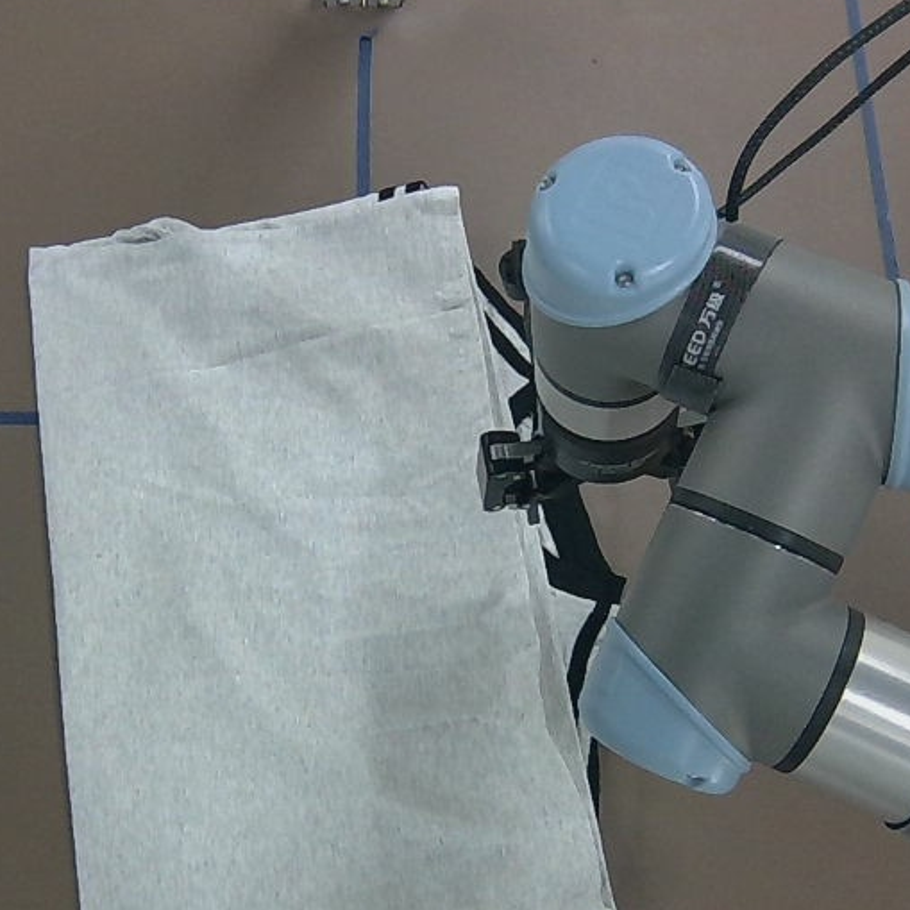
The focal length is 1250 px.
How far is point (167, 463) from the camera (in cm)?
88.3
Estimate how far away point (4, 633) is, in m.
0.840
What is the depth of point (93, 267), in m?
0.927
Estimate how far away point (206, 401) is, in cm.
88.9
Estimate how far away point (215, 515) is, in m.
0.866
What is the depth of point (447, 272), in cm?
92.3
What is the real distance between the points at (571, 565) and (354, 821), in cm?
22.7
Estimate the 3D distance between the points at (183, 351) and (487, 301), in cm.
22.7
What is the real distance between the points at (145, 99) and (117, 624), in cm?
44.0
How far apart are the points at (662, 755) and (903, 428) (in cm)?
15.9
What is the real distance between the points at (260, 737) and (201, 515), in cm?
16.3
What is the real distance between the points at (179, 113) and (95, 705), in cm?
48.4
